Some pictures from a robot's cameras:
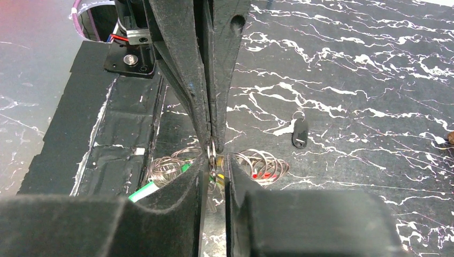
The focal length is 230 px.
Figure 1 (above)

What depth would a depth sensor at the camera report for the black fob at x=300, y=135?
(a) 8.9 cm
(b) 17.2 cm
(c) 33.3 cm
(c)
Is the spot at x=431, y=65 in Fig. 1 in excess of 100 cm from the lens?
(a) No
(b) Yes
(a)
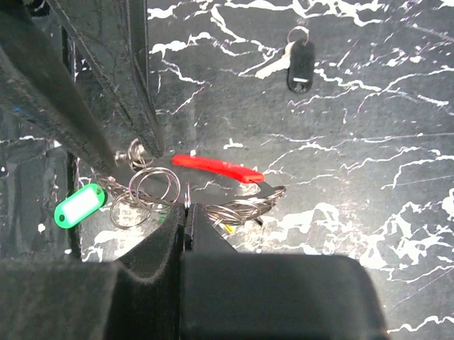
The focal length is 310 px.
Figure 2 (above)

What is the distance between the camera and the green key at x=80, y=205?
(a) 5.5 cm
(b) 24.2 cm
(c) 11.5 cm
(b)
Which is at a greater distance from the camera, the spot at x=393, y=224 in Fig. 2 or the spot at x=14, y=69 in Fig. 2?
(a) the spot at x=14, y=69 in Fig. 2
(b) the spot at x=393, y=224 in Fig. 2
(b)
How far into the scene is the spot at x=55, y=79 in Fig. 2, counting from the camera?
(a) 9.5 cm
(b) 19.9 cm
(a)
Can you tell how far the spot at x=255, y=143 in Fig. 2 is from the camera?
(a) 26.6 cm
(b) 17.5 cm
(a)
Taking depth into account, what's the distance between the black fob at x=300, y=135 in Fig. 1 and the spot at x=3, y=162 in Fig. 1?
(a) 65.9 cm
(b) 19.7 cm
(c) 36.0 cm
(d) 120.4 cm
(c)
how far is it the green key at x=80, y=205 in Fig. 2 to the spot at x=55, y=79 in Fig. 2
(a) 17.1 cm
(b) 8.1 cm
(a)
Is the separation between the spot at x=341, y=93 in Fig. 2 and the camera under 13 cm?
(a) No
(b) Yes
(a)
